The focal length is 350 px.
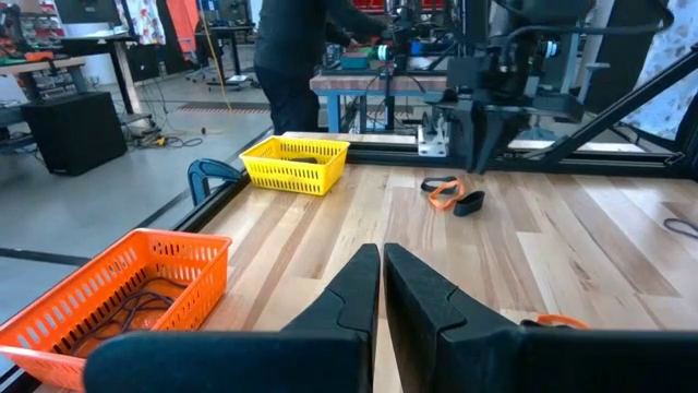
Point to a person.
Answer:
(295, 55)

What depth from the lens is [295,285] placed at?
369 millimetres

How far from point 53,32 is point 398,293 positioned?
4.68m

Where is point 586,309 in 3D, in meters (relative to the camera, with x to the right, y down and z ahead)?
(0.220, 0.103, 0.328)

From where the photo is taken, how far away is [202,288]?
12.11 inches

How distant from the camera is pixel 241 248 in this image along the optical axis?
430mm

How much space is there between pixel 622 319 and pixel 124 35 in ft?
15.94

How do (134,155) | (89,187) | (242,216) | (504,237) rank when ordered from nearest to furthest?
(504,237) < (242,216) < (89,187) < (134,155)

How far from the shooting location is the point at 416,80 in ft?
5.13

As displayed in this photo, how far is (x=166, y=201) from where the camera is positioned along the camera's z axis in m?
2.46

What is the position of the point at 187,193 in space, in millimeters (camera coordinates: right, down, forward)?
(-1196, -43, 2564)

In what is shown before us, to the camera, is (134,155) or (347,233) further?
(134,155)

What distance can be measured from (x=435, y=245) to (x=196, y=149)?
3.43 metres

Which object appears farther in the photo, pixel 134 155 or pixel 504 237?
pixel 134 155

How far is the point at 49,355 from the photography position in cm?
22.8

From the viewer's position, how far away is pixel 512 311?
0.33 meters

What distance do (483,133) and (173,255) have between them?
1.229 ft

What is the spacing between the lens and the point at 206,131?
389.1cm
